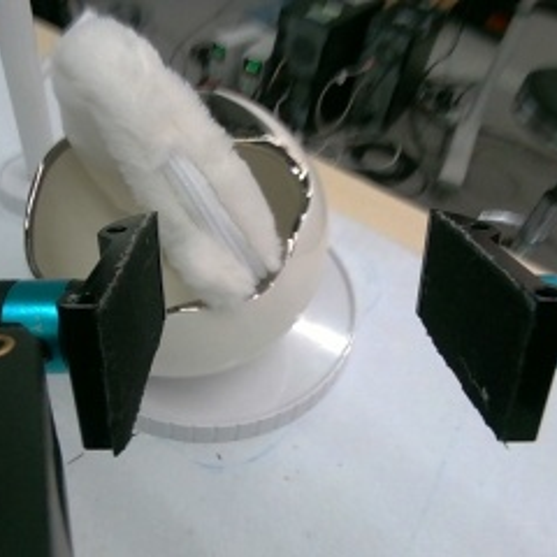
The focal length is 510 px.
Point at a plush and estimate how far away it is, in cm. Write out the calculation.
Position in the image: (152, 145)
Edges: (60, 42), (269, 276)
Size in the image = sqrt((269 - 60)**2 + (276 - 42)**2) = 314 px
Actual size ~ 10.0 cm
Depth = focal length * actual size / size in the image = 510 * 10.0 / 314 = 16.2 cm
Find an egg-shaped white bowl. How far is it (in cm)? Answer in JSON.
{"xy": [214, 340], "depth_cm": 19.3}
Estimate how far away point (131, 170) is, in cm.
15.5
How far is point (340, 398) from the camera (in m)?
0.262
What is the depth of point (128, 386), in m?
0.090
